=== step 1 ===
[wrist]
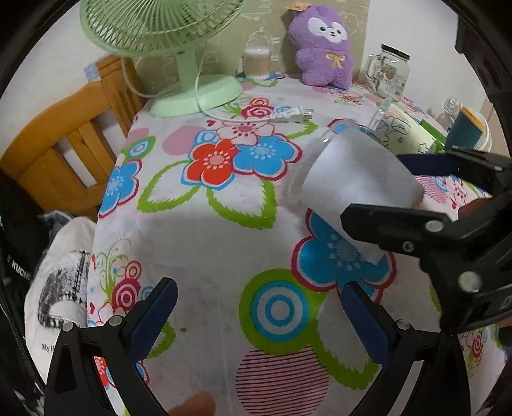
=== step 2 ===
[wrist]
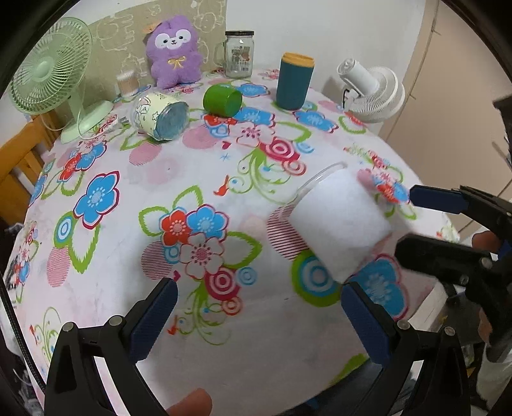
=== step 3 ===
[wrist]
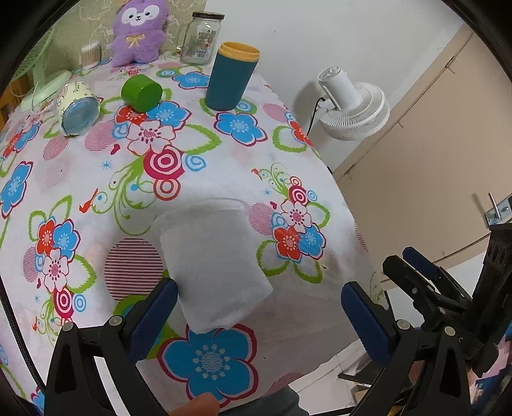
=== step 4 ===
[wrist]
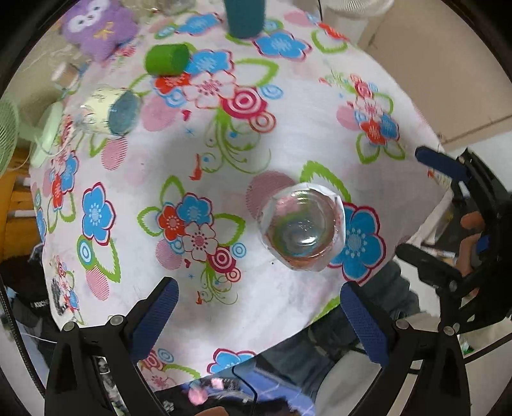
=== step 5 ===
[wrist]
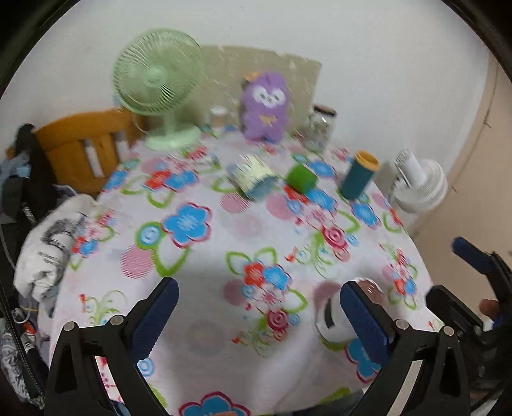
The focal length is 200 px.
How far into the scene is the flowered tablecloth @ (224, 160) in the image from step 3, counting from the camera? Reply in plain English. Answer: The estimated depth of the flowered tablecloth @ (224, 160) in the image from step 3 from the camera is 22.5 centimeters.
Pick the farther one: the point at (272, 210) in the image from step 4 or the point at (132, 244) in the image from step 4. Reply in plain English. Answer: Out of the point at (272, 210) in the image from step 4 and the point at (132, 244) in the image from step 4, the one further from the camera is the point at (132, 244) in the image from step 4.
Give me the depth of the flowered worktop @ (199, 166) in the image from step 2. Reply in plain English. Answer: The flowered worktop @ (199, 166) in the image from step 2 is at a depth of 22.4 centimeters.
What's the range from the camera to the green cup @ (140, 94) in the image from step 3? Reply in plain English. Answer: The camera depth at the green cup @ (140, 94) in the image from step 3 is 18.6 centimeters.
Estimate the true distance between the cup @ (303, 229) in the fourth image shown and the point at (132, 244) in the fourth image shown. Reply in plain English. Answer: The Euclidean distance from the cup @ (303, 229) in the fourth image shown to the point at (132, 244) in the fourth image shown measures 21.0 centimeters.
